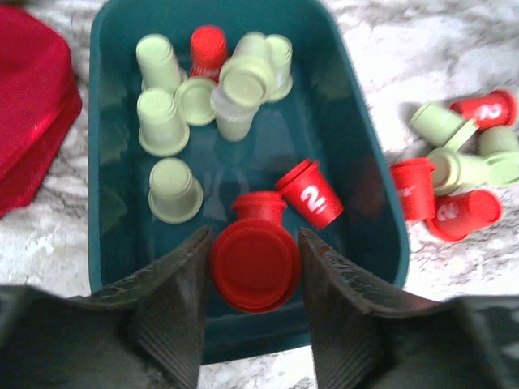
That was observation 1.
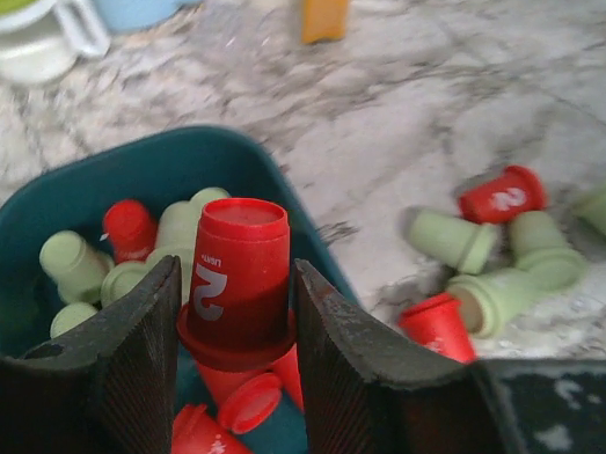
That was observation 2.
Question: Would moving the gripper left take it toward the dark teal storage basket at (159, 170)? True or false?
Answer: True.

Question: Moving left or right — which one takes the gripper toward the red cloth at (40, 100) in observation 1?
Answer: left

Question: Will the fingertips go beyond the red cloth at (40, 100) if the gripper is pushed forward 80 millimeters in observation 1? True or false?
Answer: False.

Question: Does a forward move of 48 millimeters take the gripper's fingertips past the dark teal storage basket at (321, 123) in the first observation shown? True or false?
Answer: False.

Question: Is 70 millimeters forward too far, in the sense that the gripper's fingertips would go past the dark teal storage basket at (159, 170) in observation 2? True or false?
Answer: False.

